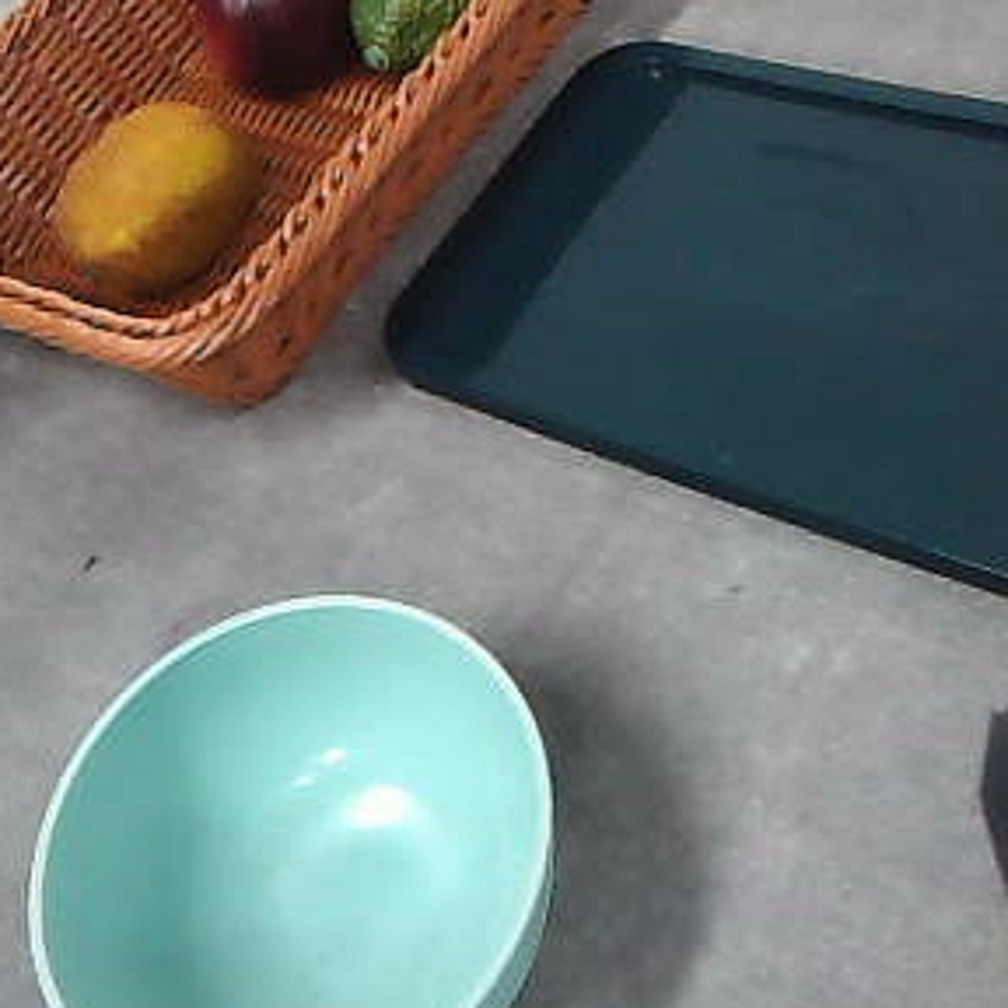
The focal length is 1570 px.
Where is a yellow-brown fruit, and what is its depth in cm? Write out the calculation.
Position in the image: (155, 194)
Edges: (82, 273), (230, 124)
Size in the image = sqrt((230 - 82)**2 + (273 - 124)**2) = 210 px
Real size ~ 7.0 cm
Depth = focal length * real size / size in the image = 1570 * 7.0 / 210 = 52.3 cm
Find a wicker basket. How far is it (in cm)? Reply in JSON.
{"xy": [8, 208], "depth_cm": 57.9}
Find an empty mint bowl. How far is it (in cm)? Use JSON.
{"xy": [292, 862], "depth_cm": 38.7}
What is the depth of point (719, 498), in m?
0.43
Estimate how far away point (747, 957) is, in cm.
35.3
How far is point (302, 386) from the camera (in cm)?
50.7
